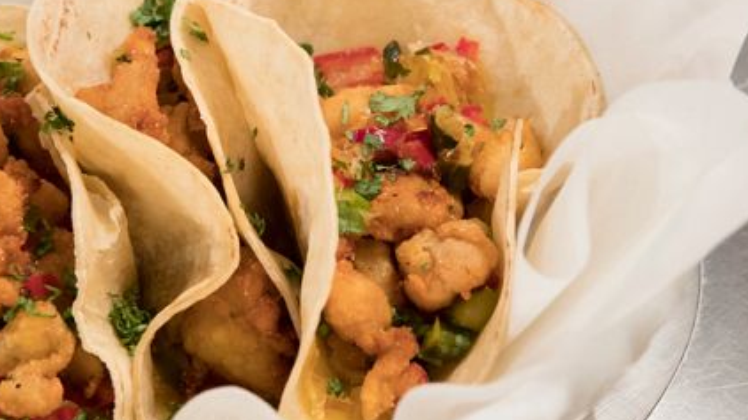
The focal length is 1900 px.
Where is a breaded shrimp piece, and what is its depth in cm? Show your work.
Position in the image: (241, 332)
Endpoints: (241, 250), (264, 397)
Size in the image = sqrt((264 - 241)^2 + (397 - 250)^2) = 149 px
Actual size ≈ 3.4 cm
Distance from the camera = focal length * actual size / size in the image = 1900 * 3.4 / 149 = 43.4 cm
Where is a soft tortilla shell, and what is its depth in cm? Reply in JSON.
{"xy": [132, 156], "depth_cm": 43.4}
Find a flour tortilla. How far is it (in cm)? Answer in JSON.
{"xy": [298, 128], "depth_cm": 43.4}
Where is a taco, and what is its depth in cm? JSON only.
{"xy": [185, 172], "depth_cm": 42.8}
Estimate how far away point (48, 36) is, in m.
0.458
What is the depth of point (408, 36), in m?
0.471
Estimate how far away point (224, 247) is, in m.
0.426
